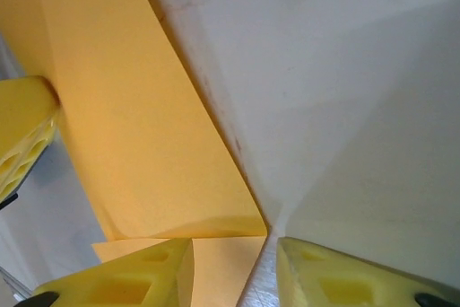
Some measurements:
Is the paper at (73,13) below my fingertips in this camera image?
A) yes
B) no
B
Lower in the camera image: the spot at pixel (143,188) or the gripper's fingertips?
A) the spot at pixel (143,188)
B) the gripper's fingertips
B
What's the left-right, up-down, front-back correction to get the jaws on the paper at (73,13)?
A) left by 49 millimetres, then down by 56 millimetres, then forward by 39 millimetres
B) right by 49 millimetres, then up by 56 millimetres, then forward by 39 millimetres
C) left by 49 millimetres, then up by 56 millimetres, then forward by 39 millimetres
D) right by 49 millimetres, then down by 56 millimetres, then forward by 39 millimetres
C
